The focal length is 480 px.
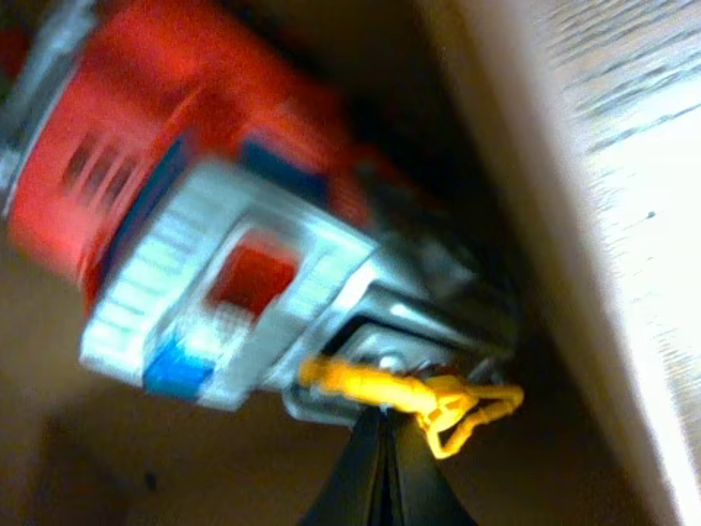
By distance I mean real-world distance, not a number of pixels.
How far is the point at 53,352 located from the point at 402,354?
0.477 ft

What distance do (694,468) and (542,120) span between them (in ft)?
0.549

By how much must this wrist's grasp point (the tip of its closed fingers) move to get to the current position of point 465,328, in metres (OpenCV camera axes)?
(0.016, -0.021, 0.001)

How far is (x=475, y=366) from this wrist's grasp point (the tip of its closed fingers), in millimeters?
24

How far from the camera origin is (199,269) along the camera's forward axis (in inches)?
2.91

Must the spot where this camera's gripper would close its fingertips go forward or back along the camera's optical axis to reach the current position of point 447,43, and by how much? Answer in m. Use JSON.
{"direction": "forward", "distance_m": 0.031}

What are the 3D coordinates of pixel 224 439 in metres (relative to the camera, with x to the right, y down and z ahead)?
(-0.049, 0.070, 0.191)

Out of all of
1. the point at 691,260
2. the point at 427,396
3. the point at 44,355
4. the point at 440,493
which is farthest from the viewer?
the point at 44,355

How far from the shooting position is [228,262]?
0.074 meters

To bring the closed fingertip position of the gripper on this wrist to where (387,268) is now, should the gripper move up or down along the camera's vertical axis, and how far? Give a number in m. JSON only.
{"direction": "up", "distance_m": 0.033}

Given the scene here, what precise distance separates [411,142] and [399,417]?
0.082 m

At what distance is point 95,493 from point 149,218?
0.178 metres

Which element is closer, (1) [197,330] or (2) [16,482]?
(1) [197,330]

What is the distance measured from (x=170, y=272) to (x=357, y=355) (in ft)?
0.116

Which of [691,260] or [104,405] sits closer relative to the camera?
[691,260]

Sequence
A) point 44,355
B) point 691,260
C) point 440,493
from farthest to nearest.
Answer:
point 44,355 → point 691,260 → point 440,493

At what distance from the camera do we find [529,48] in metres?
0.125

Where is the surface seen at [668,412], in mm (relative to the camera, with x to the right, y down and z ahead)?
(126, 60, 176)

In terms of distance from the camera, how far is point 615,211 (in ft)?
0.469

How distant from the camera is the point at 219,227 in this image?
0.072 metres

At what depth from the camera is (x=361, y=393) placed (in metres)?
0.089

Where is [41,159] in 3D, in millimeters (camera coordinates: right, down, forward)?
(-55, -18, 89)

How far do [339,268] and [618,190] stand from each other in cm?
10.8

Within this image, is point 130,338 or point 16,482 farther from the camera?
point 16,482

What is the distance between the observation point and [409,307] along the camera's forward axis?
8.6cm

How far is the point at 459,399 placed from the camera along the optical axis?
3.83 inches

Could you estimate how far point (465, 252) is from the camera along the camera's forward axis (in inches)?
4.24
